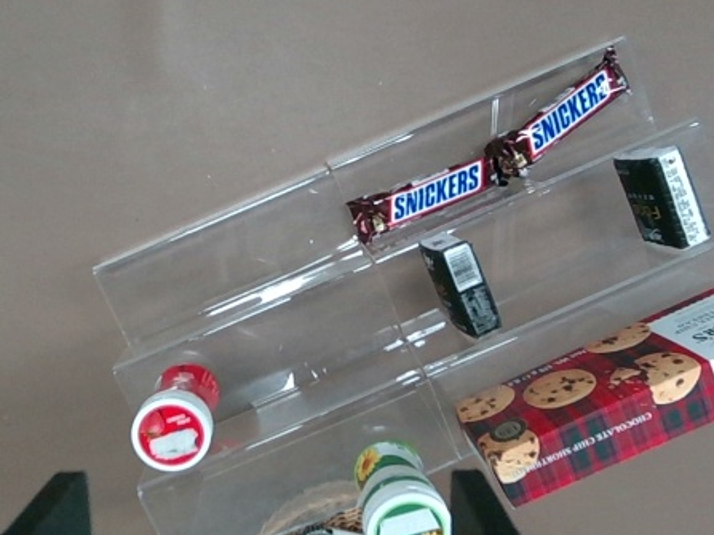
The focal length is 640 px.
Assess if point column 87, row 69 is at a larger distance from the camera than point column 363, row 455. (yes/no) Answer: yes
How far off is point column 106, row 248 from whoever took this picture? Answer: roughly 55.5 cm
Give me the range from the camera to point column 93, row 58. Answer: roughly 53.4 cm
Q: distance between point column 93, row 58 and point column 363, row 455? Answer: roughly 40.2 cm
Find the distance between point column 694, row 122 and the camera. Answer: roughly 60.2 cm
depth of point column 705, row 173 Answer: roughly 59.4 cm
